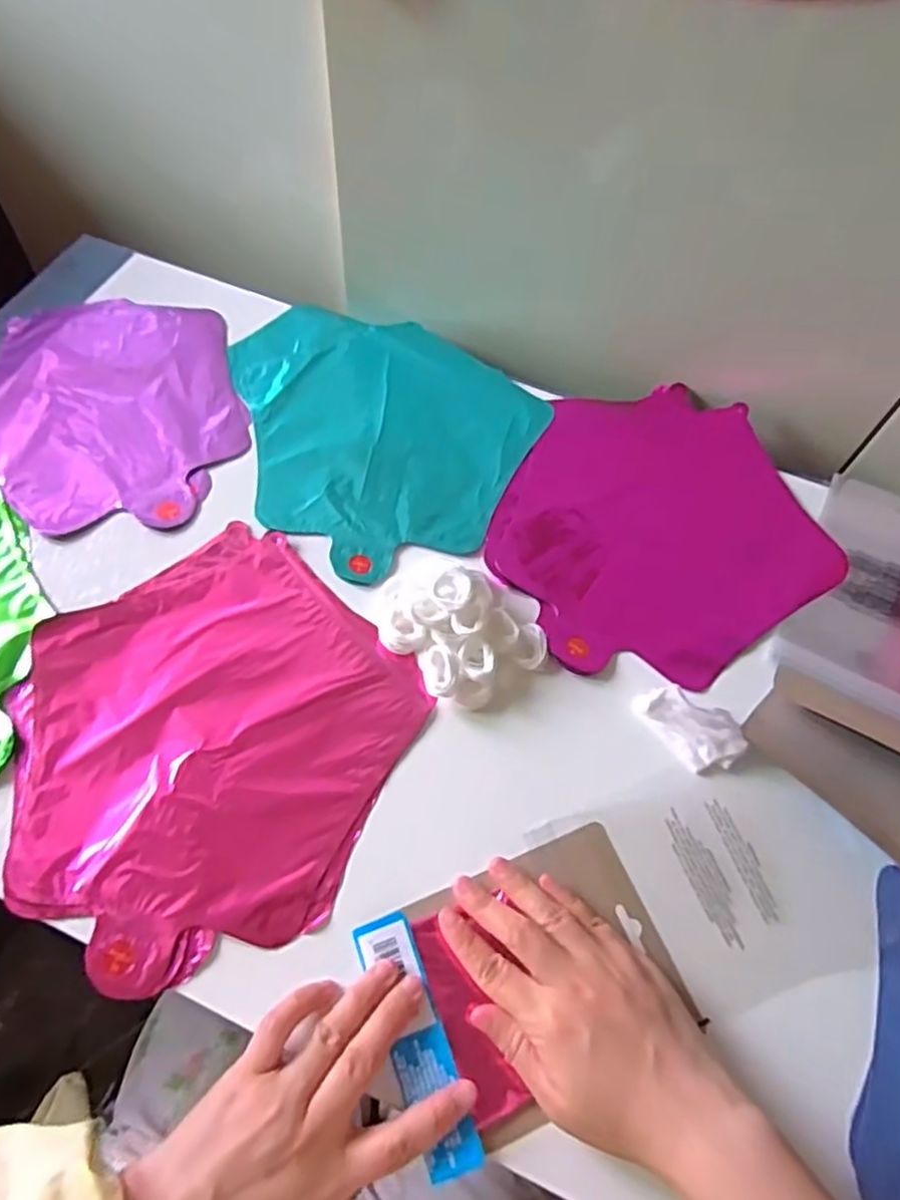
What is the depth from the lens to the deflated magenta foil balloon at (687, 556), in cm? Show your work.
Opposite edges: (552, 402), (740, 654)
Physical size across the line of sight ≈ 22.8 cm
Size in the image = √((740 - 552)² + (654 - 402)²) = 314 px
Focal length ≈ 710 px
Depth = focal length × physical size / size in the image = 710 × 22.8 / 314 = 51.6 cm
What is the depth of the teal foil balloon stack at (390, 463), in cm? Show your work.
Opposite edges: (248, 412), (552, 412)
Physical size across the line of sight ≈ 23.9 cm
Size in the image = 552 - 248 = 304 px
Depth = focal length × physical size / size in the image = 710 × 23.9 / 304 = 55.8 cm
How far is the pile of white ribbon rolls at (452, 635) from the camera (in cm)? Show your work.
Opposite edges: (387, 582), (494, 696)
Physical size across the line of sight ≈ 9.8 cm
Size in the image = √((494 - 387)² + (696 - 582)²) = 156 px
Depth = focal length × physical size / size in the image = 710 × 9.8 / 156 = 44.6 cm
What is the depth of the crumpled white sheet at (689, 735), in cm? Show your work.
Opposite edges: (656, 688), (731, 765)
Physical size across the line of sight ≈ 6.4 cm
Size in the image = √((731 - 656)² + (765 - 688)²) = 107 px
Depth = focal length × physical size / size in the image = 710 × 6.4 / 107 = 42.5 cm
